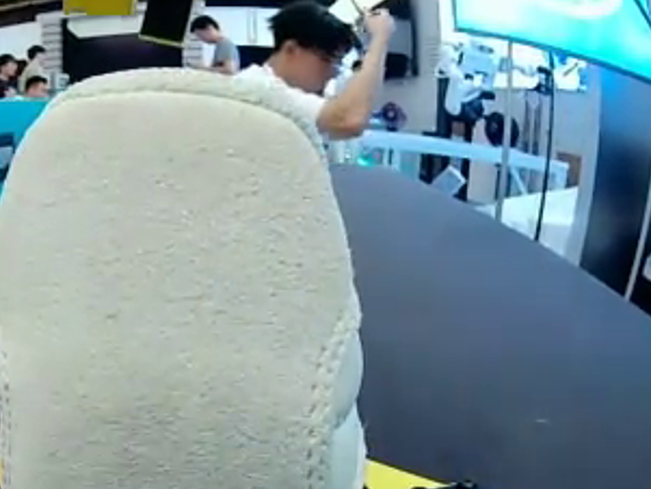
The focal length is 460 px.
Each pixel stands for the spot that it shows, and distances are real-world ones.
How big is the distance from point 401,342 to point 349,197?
0.412 m

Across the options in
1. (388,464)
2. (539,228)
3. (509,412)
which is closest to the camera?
(388,464)

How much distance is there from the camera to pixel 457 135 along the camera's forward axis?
10.586 feet

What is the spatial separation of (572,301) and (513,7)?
1263 mm

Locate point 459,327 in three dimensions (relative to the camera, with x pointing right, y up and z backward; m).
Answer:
(0.089, -0.050, -0.285)

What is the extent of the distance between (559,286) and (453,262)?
109 millimetres

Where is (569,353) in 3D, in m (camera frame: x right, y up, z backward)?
(0.167, -0.064, -0.266)

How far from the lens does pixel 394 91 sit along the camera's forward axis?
553.7 cm

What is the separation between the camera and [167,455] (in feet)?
0.165

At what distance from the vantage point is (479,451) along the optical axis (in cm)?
17.1

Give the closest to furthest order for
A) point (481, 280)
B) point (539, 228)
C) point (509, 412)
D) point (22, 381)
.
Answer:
1. point (22, 381)
2. point (509, 412)
3. point (481, 280)
4. point (539, 228)

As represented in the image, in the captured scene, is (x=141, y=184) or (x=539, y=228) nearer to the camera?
(x=141, y=184)

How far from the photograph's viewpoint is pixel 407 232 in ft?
1.635

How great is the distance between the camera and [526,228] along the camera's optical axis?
187.7 centimetres

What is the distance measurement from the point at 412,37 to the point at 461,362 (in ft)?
19.449

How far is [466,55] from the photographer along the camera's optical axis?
2779mm

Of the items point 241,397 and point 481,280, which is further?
point 481,280

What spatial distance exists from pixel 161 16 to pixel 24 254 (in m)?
0.175

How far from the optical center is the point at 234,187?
0.182 feet

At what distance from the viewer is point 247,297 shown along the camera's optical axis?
5.5 cm

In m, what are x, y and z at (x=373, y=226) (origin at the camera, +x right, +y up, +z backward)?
(0.054, 0.021, -0.509)

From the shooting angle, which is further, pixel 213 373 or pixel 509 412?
pixel 509 412
